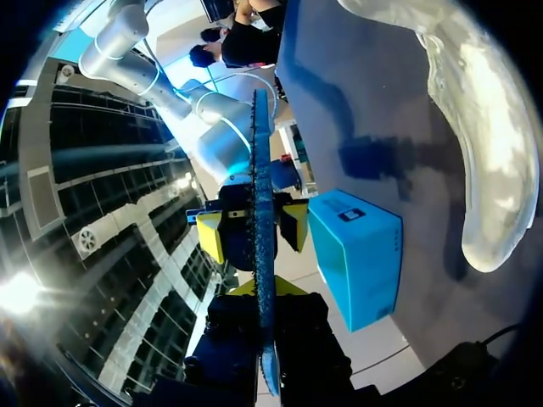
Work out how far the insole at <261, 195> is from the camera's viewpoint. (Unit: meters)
It's 0.07m away.

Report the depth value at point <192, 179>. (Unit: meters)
6.45m or so.

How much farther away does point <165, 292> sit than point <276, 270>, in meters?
Something like 1.50m.

